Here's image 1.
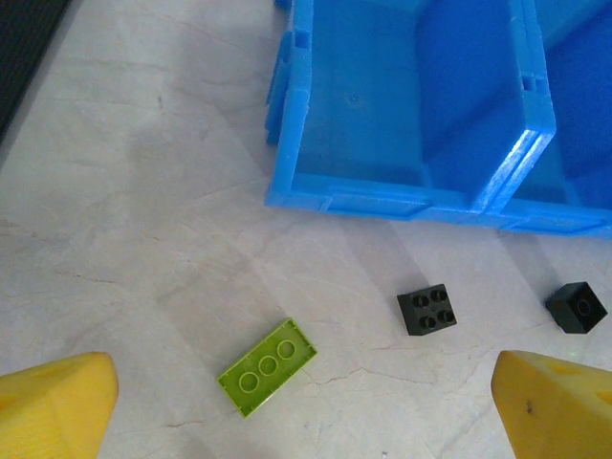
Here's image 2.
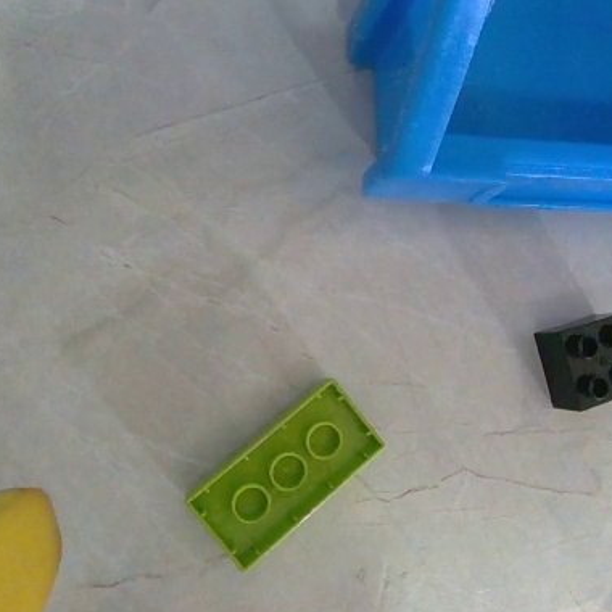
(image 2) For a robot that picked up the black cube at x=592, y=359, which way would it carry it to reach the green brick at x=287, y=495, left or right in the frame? Left.
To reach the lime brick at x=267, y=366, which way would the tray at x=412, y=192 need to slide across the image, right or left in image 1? Left.
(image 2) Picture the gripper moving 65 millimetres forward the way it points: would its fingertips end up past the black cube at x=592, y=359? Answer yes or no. No.
